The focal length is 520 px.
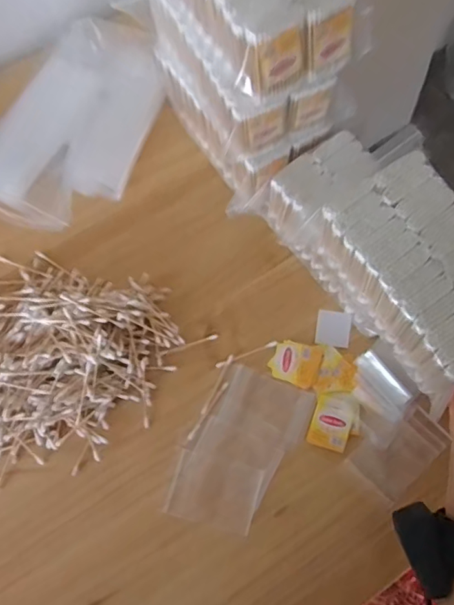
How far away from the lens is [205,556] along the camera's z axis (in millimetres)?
511

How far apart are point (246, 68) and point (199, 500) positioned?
41.2 centimetres

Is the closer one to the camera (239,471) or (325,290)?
(239,471)

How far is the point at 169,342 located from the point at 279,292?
141mm

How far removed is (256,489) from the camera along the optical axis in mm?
525

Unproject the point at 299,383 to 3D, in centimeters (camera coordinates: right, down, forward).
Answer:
(8.2, 9.2, 56.8)

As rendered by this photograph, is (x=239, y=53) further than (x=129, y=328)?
No

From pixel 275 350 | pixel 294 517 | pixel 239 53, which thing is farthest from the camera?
pixel 275 350

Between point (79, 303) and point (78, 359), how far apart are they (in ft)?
0.196

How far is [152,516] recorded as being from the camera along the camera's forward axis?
52.8 centimetres

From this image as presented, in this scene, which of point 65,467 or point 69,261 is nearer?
point 65,467

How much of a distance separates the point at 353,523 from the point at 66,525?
0.295 m

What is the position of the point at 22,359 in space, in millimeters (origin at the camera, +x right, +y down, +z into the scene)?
(-207, 64, 565)

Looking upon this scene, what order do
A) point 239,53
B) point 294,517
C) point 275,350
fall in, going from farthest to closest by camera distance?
point 275,350
point 294,517
point 239,53

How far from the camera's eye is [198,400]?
56.7 centimetres

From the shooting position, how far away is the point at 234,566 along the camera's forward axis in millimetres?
504

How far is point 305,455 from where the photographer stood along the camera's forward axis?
0.535 m

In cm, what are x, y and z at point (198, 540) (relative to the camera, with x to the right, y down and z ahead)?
(-2.9, 24.7, 51.7)

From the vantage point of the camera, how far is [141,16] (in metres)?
0.668

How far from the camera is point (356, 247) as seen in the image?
18.24 inches

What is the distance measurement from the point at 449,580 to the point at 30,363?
45.3 centimetres

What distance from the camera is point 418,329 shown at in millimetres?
436

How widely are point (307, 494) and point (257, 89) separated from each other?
398 millimetres
